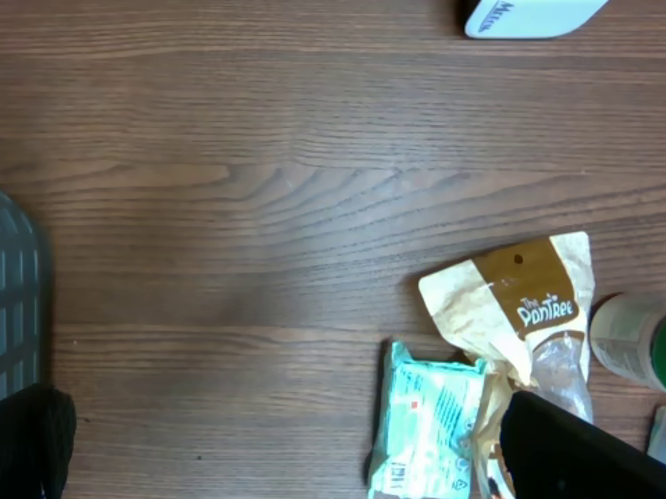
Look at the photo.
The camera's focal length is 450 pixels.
[request] Suppose the image is cut down the middle and the two halves trade places. Would the white barcode scanner then sit in the left-hand half? Format: JSON
[reply] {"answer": "yes"}
[request] Judging by the camera image, is 'the gripper is not to the right of the white barcode scanner' false or true? Format: JSON
[reply] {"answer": "true"}
